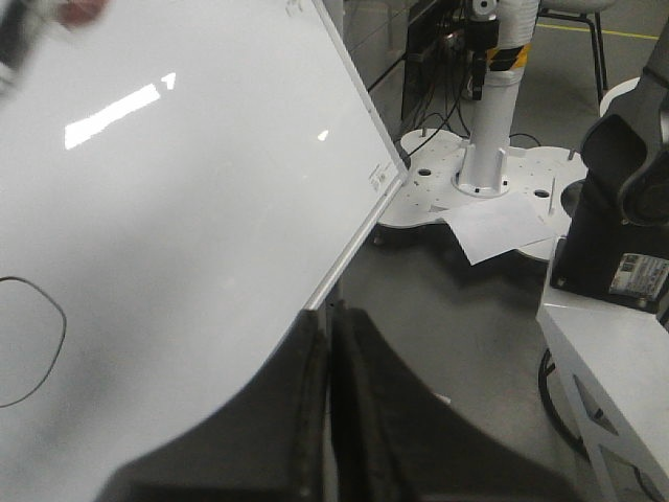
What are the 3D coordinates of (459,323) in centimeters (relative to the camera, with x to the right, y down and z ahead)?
(41.1, 31.8, 170.4)

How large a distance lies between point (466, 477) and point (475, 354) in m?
1.643

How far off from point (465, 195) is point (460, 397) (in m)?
0.928

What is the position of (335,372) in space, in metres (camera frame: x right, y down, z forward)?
(0.000, 0.029, 0.103)

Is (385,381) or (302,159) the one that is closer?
(385,381)

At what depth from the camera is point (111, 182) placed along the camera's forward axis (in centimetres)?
43.8

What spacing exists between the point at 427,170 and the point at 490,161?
316mm

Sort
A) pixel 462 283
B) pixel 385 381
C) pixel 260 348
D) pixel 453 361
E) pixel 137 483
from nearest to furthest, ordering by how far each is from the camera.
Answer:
pixel 137 483
pixel 385 381
pixel 260 348
pixel 453 361
pixel 462 283

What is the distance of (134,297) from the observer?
1.436 feet

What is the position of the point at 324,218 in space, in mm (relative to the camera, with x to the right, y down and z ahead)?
(-14, -13, 664)

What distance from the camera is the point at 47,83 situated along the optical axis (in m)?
0.410

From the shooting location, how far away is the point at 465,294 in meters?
1.820

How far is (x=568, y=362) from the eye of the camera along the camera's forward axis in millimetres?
503

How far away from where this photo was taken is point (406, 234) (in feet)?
6.903

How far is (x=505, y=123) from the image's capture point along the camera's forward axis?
1.974 metres

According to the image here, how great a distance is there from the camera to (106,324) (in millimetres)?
416

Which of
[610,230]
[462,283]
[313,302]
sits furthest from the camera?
[462,283]

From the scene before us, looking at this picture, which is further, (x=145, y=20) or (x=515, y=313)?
(x=515, y=313)

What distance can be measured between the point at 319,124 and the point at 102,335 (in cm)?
39.1

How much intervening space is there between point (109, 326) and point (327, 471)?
1.038 ft

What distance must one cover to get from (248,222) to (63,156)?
0.639 feet

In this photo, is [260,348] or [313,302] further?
[313,302]

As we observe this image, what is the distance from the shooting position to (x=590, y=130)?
0.501 m
